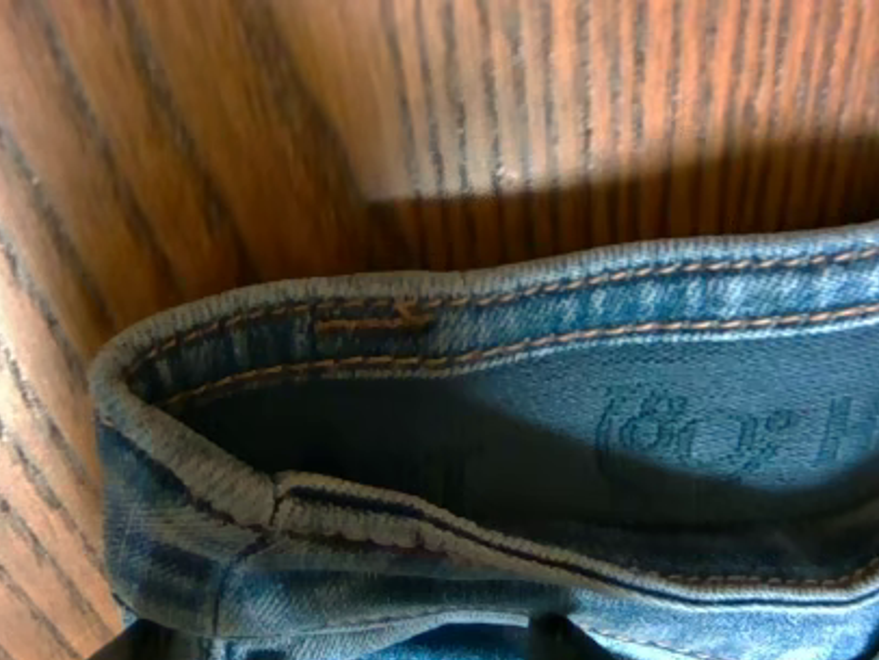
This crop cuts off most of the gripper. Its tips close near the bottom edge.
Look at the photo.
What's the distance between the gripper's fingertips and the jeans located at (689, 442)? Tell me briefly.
The jeans lie roughly 2.0 in from the fingertips.
